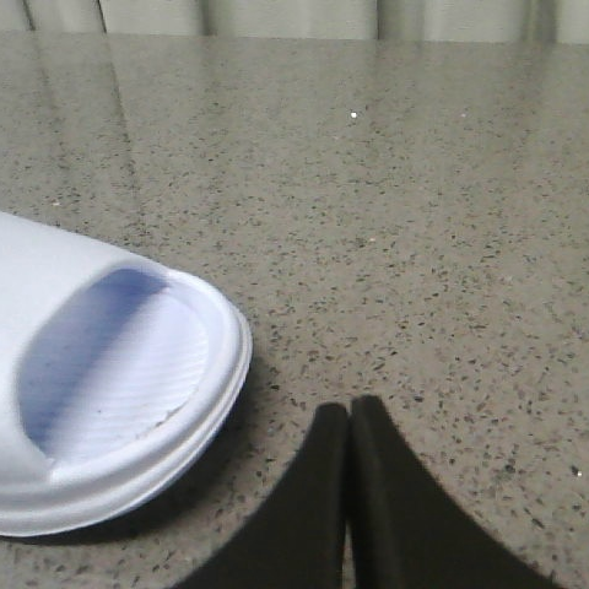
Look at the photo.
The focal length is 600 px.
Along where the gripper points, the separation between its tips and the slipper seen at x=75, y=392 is 0.043 m.
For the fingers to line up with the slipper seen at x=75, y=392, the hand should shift 0.073 m to the left.
